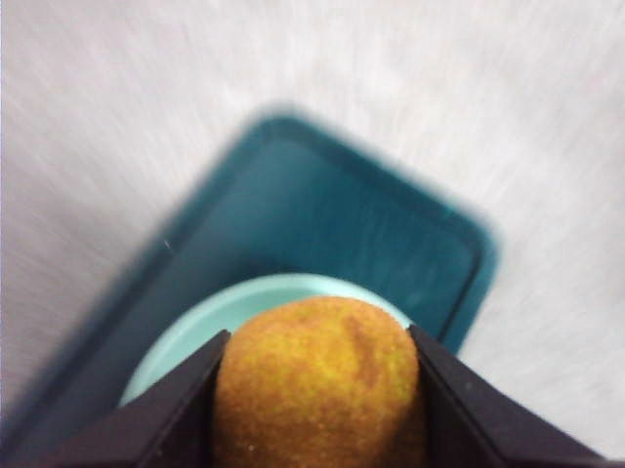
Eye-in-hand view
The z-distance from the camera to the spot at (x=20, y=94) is 26.0 centimeters.
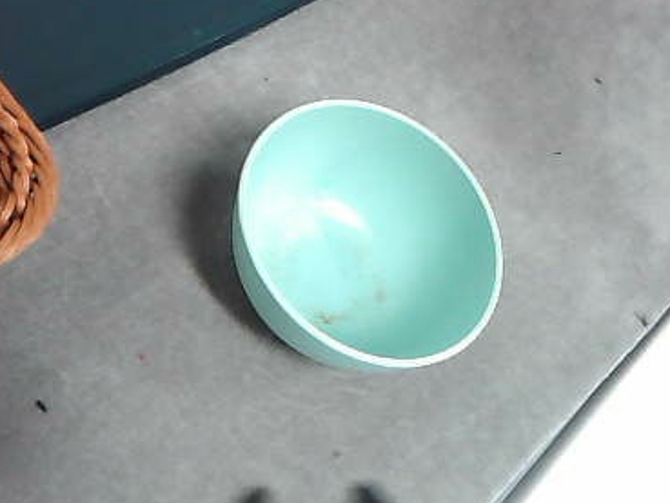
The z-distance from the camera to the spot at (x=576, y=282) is 45.0 centimeters.
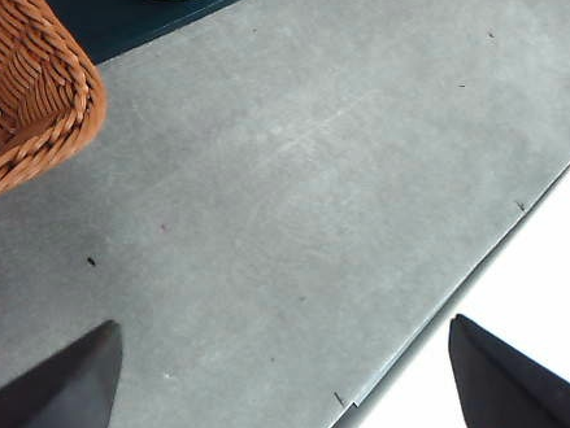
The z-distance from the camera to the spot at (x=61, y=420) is 9.7 centimeters.
